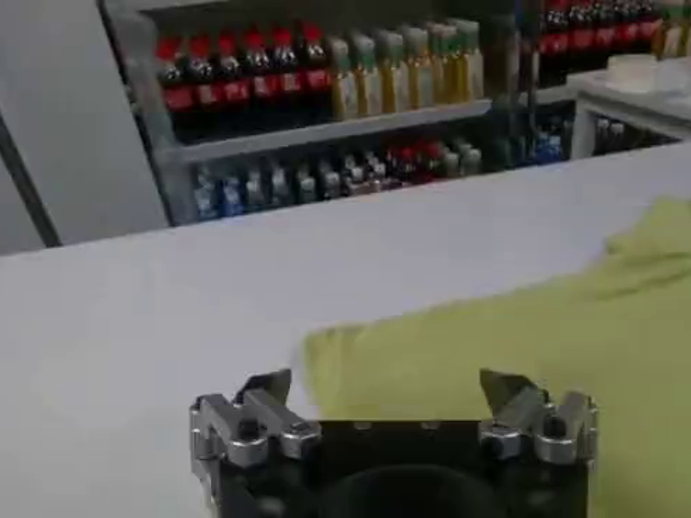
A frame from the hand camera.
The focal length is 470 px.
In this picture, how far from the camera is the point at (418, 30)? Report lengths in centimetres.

123.4 centimeters.

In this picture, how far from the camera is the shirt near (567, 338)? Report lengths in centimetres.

32.6 centimeters.

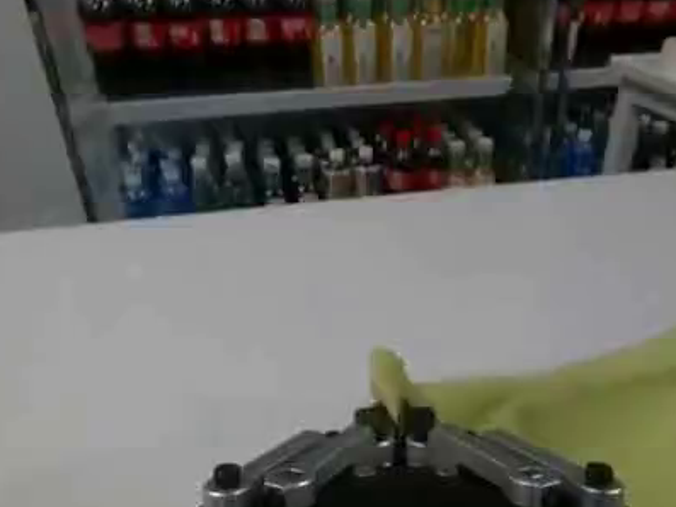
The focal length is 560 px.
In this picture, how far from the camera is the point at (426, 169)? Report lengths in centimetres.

129.2 centimeters.

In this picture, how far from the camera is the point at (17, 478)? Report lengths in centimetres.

27.0 centimeters.

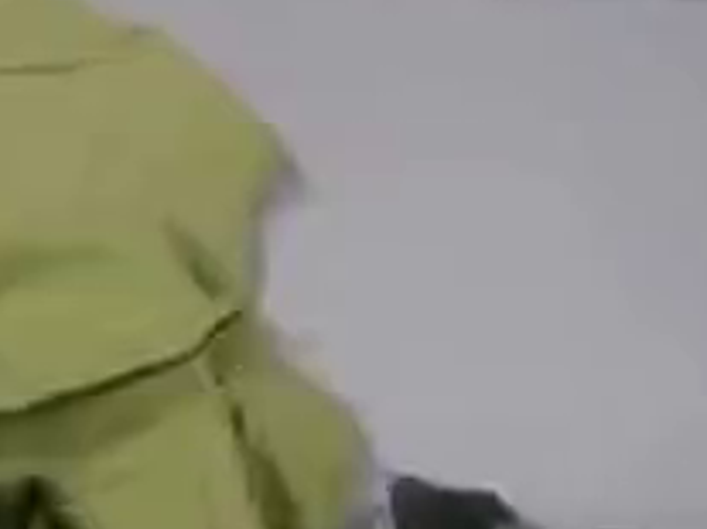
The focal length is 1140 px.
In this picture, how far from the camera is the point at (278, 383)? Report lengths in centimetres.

26.3 centimeters.

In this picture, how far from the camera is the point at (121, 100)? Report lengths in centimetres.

37.7 centimeters.

